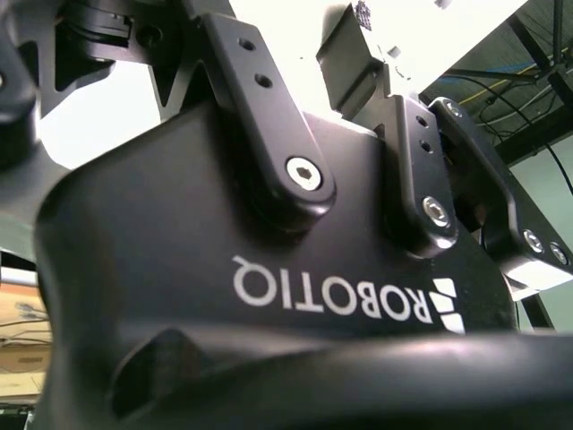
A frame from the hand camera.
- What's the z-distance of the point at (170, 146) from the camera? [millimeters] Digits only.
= 75
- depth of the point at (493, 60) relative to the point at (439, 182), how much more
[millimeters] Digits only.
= 1057
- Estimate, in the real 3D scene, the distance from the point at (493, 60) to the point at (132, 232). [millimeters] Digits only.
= 1402
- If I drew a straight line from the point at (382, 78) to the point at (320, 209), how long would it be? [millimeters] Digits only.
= 86
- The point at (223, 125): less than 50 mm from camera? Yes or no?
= no
